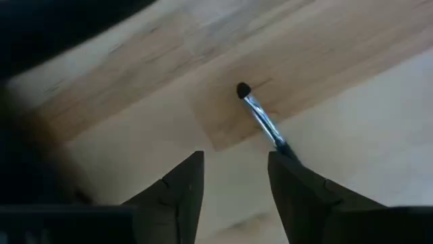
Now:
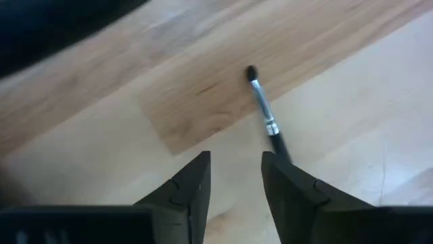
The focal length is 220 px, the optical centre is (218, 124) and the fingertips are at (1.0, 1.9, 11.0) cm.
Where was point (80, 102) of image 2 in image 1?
[133, 95]
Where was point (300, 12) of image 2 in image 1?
[351, 13]
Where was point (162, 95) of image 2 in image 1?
[212, 91]
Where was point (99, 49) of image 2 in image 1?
[154, 45]
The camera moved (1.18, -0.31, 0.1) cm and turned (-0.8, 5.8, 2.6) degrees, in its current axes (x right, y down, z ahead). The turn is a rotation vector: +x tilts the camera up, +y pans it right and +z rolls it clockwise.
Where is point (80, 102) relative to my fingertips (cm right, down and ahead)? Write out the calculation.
In image 1: (133, 95)
Lens distortion: small
With the camera's turn undone = (133, 95) rotated by (0.8, -5.8, -2.6) degrees = (105, 95)
Parallax in x = 105 - 80 = 25 px
Pixels from centre = 105 - 218 = -113 px
Depth = (focal length · move right - pixels from centre · move ahead) / parallax = (220 · 1.18 - (-113) · 0.1) / 25 = (259.6 - (-11.3)) / 25 = 270.9 / 25 = 10.8 cm
Right of the camera = (x - centre x) · depth / focal length = (80 - 218) · 10.8 / 220 = -6.8 cm
Down from the camera = (y - centre y) · depth / focal length = (102 - 124) · 10.8 / 220 = -1.1 cm
Offset = (right, down, depth) - fingertips = (-6.8, -1.1, 10.8) - (1.0, 1.9, 11.0) = (-7.8, -3.0, -0.2) cm
Between the fingers? no
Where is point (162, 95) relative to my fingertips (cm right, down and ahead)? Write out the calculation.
In image 1: (212, 91)
Lens distortion: small
With the camera's turn undone = (212, 91) rotated by (0.8, -5.8, -2.6) degrees = (188, 88)
Parallax in x = 188 - 162 = 26 px
Pixels from centre = 188 - 218 = -30 px
Depth = (focal length · move right - pixels from centre · move ahead) / parallax = (220 · 1.18 - (-30) · 0.1) / 26 = (259.6 - (-3)) / 26 = 262.6 / 26 = 10.1 cm
Right of the camera = (x - centre x) · depth / focal length = (162 - 218) · 10.1 / 220 = -2.6 cm
Down from the camera = (y - centre y) · depth / focal length = (95 - 124) · 10.1 / 220 = -1.3 cm
Offset = (right, down, depth) - fingertips = (-2.6, -1.3, 10.1) - (1.0, 1.9, 11.0) = (-3.6, -3.2, -0.9) cm
Between the fingers? no
